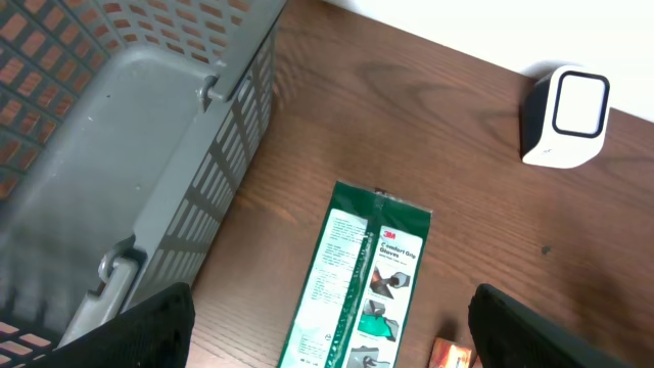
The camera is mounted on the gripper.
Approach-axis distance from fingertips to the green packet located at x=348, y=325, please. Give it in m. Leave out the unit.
0.216
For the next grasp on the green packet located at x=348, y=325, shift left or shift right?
right
